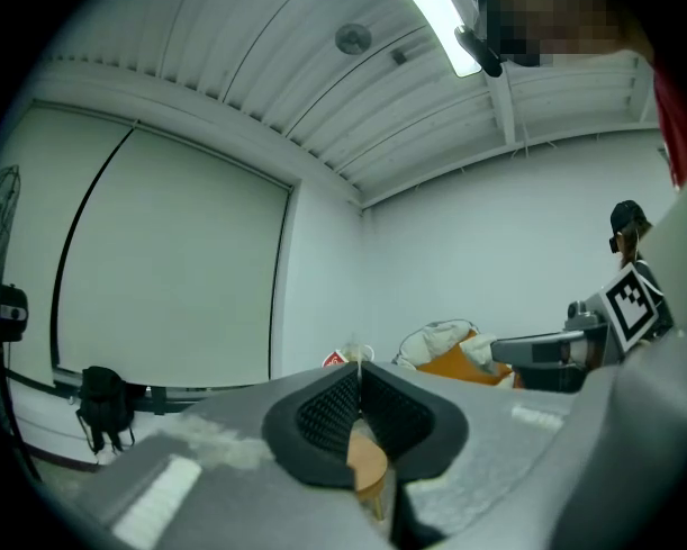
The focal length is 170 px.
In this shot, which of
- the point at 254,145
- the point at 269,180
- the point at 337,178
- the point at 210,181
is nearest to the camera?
the point at 210,181

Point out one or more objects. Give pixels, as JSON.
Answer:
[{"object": "tea bag", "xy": [335, 360]}]

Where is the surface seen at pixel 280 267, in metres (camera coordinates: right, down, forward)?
(-0.570, -0.070, 1.489)

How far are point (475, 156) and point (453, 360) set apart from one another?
1882 millimetres

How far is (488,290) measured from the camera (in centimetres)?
117.0

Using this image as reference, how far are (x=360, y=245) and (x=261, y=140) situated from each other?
1.613 metres

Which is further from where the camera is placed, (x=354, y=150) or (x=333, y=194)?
(x=333, y=194)

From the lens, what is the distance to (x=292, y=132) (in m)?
1.393

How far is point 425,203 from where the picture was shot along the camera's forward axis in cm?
172.9

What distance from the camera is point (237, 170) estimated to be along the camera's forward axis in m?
1.353

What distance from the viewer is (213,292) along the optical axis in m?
1.104

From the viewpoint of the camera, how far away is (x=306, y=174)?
1.678 metres

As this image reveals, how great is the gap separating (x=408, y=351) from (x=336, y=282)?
953mm

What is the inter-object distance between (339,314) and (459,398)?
167.0 cm

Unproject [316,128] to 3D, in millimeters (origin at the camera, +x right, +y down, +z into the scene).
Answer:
(-285, -1448, 1364)

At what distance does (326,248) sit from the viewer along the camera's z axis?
174.1 centimetres

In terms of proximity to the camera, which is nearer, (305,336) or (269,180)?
(305,336)

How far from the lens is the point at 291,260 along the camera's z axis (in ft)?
4.681
